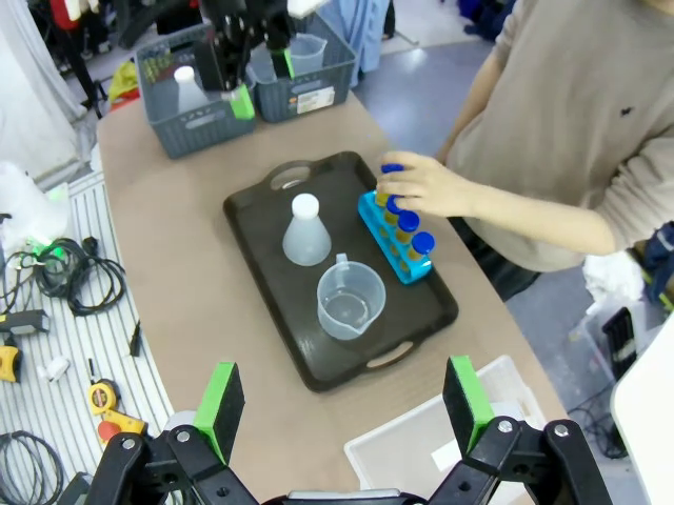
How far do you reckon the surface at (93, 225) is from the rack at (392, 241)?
About 72.5 centimetres
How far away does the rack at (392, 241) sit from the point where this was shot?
About 62.8 centimetres
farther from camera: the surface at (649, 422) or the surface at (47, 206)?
The surface at (47, 206)
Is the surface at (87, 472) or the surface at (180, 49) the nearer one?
The surface at (87, 472)
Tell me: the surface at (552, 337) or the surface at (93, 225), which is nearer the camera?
The surface at (93, 225)
